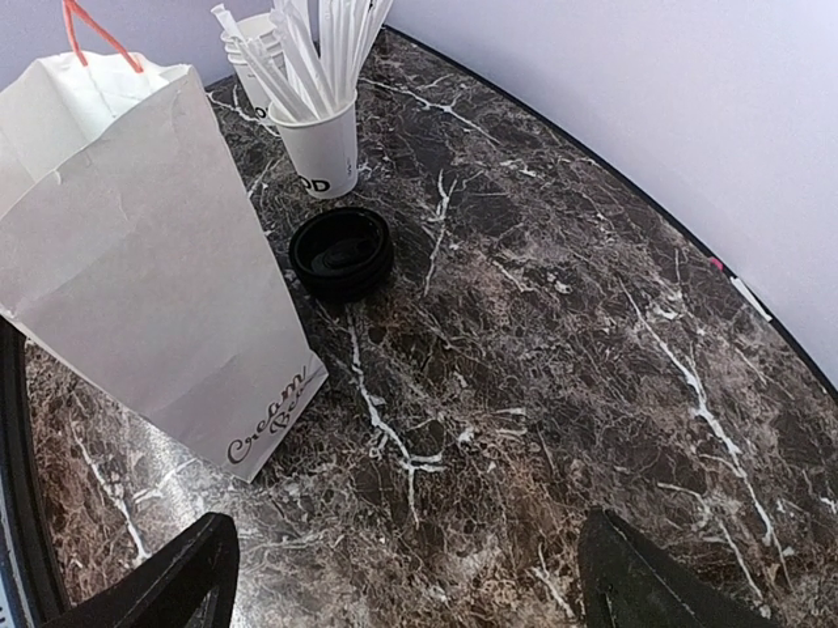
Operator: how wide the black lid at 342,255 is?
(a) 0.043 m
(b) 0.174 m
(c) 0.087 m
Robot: (c) 0.087 m
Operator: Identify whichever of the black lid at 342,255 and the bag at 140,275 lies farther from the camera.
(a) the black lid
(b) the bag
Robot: (a) the black lid
